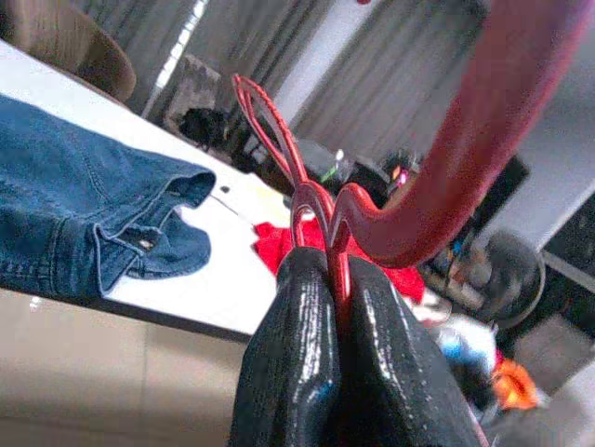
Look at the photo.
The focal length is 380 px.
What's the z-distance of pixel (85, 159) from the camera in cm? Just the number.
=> 41.3
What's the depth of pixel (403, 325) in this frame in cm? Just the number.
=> 6.5
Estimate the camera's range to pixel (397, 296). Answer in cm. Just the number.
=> 7.1
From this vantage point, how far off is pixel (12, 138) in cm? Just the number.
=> 34.7
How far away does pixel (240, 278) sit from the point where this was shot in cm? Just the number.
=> 50.7
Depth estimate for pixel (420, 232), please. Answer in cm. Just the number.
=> 5.5
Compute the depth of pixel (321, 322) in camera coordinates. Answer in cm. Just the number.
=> 6.4
